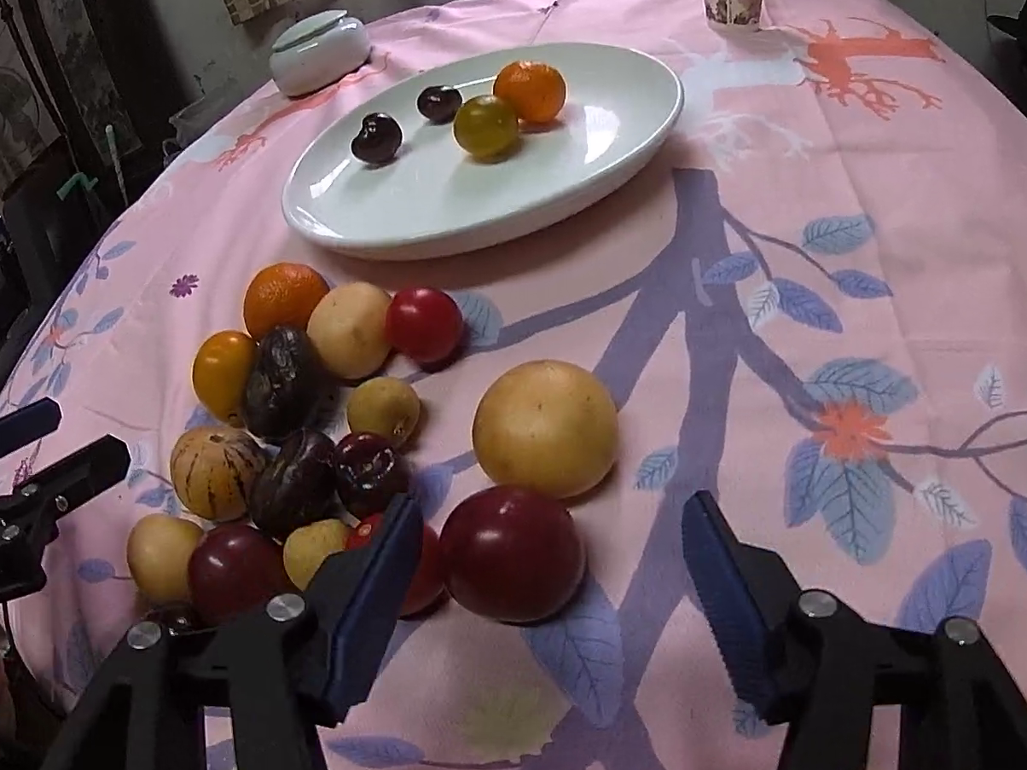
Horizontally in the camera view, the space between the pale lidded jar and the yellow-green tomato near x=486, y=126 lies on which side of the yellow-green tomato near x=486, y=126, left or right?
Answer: Left.
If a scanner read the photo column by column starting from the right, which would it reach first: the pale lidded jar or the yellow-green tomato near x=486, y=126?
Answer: The yellow-green tomato.
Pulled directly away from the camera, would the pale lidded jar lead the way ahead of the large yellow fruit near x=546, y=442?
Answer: Yes.
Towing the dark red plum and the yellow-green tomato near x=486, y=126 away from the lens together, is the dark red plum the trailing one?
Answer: Yes.
